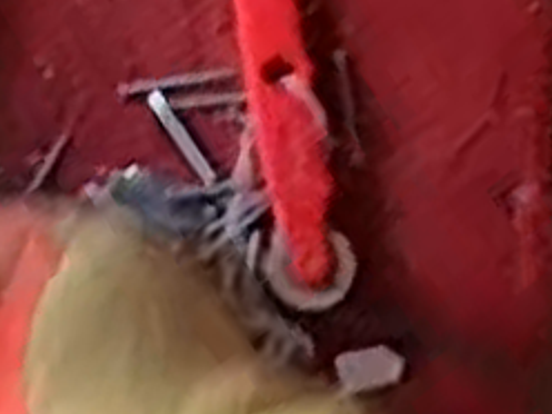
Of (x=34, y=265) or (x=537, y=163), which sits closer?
(x=34, y=265)

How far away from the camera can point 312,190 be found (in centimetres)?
63.1

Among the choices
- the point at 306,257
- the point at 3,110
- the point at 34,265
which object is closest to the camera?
the point at 34,265

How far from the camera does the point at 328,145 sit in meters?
0.649

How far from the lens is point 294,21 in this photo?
2.122 ft

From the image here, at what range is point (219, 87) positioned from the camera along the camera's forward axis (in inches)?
26.02

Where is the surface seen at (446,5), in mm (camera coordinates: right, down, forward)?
(71, -84, 658)

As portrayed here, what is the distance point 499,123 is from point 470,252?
0.055 metres

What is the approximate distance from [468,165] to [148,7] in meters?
0.155

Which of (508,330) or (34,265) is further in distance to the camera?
(508,330)

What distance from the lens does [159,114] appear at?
66.0cm

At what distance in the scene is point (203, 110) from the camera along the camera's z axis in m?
0.660

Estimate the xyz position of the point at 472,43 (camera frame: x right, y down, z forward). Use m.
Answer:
(0.082, -0.068, 0.652)

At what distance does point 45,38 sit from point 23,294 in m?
0.247

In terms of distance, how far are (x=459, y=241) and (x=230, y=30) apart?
0.425 ft

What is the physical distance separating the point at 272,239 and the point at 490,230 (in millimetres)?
89

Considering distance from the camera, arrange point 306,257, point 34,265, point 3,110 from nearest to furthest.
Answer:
1. point 34,265
2. point 306,257
3. point 3,110

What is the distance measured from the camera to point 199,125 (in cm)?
65.8

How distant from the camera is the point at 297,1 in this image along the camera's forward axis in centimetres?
66.2

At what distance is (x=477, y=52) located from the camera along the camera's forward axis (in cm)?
65.2

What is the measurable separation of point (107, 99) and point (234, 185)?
0.074 meters

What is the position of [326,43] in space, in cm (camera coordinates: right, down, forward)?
(2.1, -6.9, 66.2)
